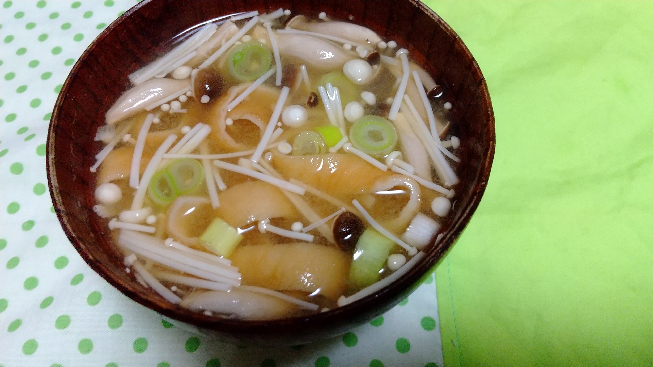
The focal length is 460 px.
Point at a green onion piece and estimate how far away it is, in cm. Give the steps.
Position in the image: (369, 258)
Opposite edges: (357, 288), (379, 233)
Apparent span = sqrt((379 - 357)^2 + (288 - 233)^2) = 59 px
Physical span ≈ 1.4 cm
Distance = focal length * physical span / apparent span = 460 * 1.4 / 59 = 10.9 cm
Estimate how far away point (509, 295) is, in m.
0.128
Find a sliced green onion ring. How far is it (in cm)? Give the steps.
Position in the image: (373, 136)
Opposite edges: (350, 130), (396, 141)
Apparent span = sqrt((396 - 350)^2 + (141 - 130)^2) = 47 px
Physical span ≈ 1.3 cm
Distance = focal length * physical span / apparent span = 460 * 1.3 / 47 = 12.7 cm
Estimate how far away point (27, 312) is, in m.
0.127
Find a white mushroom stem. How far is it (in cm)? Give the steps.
Position in the image: (220, 156)
Opposite edges: (164, 157), (284, 140)
Apparent span = sqrt((284 - 164)^2 + (157 - 140)^2) = 121 px
Physical span ≈ 3.3 cm
Distance = focal length * physical span / apparent span = 460 * 3.3 / 121 = 12.5 cm
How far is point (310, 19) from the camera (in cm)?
15.5
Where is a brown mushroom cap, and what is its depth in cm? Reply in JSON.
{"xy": [347, 230], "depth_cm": 11.3}
